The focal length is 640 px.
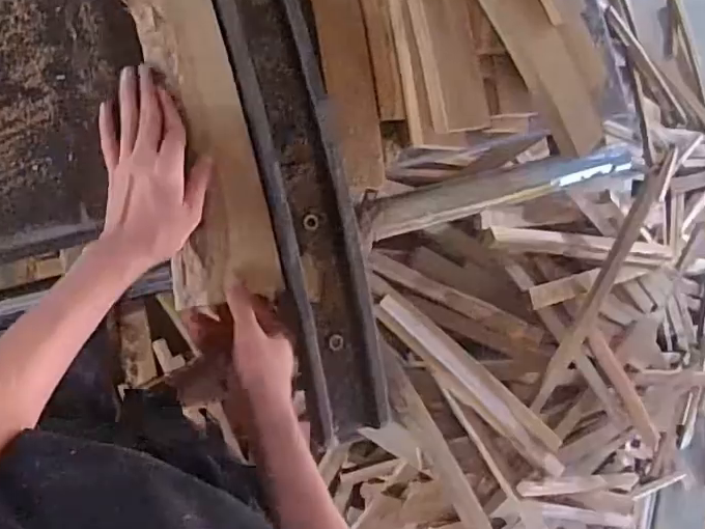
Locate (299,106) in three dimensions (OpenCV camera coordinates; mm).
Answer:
(-48, -151, 605)

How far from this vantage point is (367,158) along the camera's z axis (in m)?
0.63

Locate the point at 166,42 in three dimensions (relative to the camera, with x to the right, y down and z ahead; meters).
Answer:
(-0.167, -0.212, 0.561)

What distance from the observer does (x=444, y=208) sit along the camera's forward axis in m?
0.75

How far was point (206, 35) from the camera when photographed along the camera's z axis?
0.57m

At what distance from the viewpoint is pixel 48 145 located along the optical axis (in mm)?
547

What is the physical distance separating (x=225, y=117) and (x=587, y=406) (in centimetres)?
92.0

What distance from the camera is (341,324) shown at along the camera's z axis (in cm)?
63.8

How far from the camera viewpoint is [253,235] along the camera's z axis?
588mm

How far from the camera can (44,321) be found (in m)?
0.45

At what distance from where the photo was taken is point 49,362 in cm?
43.5

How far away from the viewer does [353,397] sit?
658mm

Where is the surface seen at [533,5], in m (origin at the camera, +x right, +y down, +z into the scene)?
(0.199, -0.248, 0.589)

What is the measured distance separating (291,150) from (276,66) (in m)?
0.08
